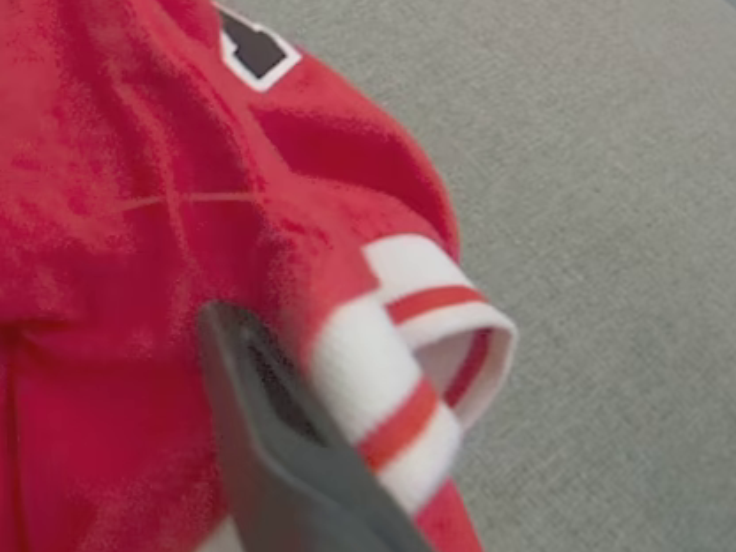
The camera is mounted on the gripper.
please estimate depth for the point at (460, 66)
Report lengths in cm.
Looks like 35.4cm.
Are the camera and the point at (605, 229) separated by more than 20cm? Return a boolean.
True
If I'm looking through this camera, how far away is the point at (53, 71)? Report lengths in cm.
10.9cm, roughly.
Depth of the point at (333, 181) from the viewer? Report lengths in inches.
6.2in, roughly.
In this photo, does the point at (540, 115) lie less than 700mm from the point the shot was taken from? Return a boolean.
True
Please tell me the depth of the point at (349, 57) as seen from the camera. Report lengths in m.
Maybe 0.323m.
